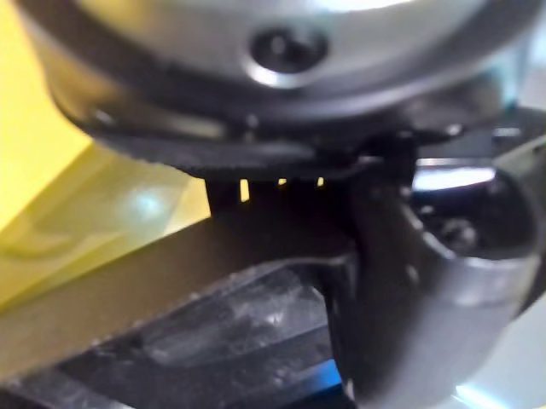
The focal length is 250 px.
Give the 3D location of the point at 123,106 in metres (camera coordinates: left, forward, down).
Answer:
(0.027, 0.043, -0.019)

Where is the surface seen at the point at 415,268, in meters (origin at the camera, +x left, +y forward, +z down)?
(-0.023, 0.044, 0.009)

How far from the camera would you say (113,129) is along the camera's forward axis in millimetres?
45

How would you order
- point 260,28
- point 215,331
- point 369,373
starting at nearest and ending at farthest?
point 260,28, point 369,373, point 215,331

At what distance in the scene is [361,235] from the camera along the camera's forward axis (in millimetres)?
54

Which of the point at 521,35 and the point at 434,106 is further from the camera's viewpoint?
the point at 521,35

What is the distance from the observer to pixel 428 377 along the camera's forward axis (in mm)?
55

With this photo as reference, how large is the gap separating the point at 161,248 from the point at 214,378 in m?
0.079

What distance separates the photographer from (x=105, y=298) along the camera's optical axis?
2.39 inches

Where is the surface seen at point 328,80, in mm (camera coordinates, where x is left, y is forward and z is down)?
(-8, 45, -24)

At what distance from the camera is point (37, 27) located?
0.039 meters

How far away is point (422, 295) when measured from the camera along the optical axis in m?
0.045

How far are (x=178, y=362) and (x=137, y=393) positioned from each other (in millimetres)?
25

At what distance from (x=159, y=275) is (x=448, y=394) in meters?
0.075

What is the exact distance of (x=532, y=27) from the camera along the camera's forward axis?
3.70 inches

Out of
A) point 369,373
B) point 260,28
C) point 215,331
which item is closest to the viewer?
point 260,28

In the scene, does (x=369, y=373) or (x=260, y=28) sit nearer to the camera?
(x=260, y=28)

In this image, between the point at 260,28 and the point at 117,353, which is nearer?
the point at 260,28

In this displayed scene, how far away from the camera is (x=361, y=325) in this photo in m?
0.060

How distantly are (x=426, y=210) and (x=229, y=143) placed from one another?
0.124 ft

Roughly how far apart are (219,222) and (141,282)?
0.076 feet

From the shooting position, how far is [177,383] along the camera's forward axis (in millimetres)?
109
